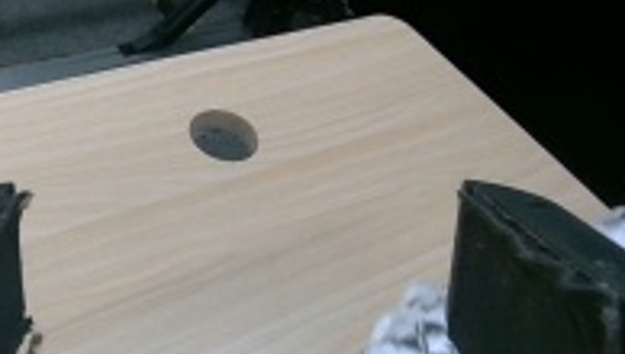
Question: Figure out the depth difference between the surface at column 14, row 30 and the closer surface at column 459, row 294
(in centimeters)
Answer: 126.0

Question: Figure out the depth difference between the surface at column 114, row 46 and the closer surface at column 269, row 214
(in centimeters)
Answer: 98.8

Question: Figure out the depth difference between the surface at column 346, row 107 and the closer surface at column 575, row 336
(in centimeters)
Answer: 47.3

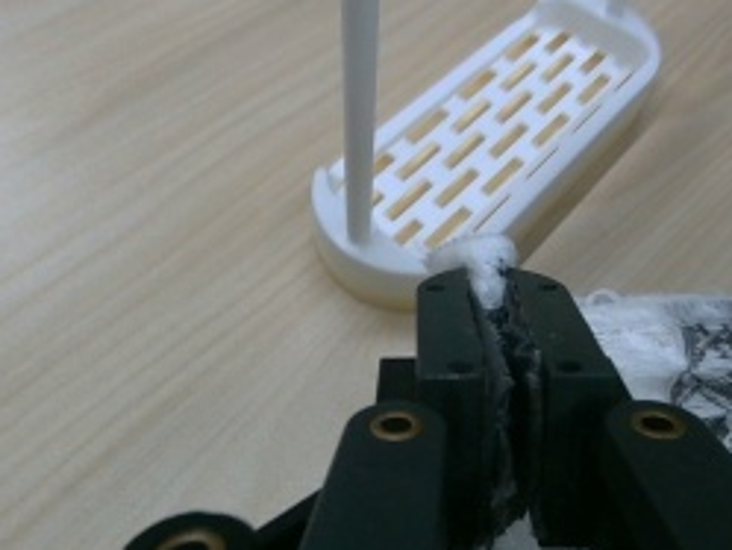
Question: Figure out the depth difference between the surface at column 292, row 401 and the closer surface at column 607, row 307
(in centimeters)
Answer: 10.3

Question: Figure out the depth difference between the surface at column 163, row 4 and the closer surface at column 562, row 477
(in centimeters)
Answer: 22.7

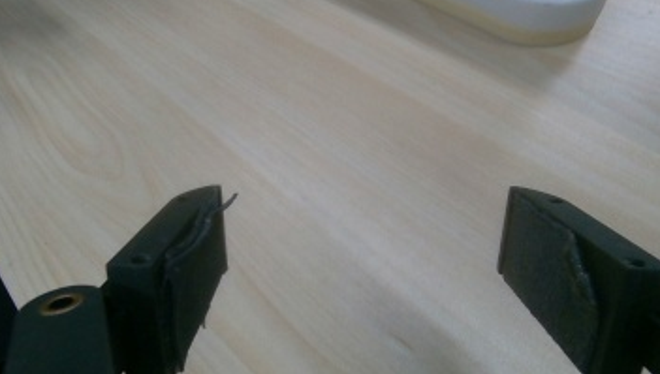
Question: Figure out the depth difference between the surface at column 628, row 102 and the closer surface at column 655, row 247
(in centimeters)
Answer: 3.6

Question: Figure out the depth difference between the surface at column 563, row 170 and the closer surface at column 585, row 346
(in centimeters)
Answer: 10.0

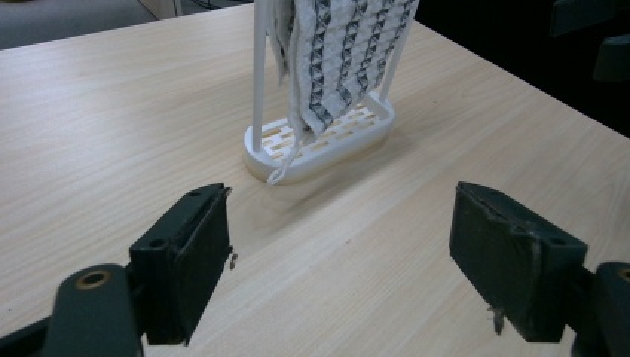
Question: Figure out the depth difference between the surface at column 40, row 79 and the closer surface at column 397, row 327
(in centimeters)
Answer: 10.8

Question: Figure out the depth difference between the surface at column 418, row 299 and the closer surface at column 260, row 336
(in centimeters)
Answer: 3.3

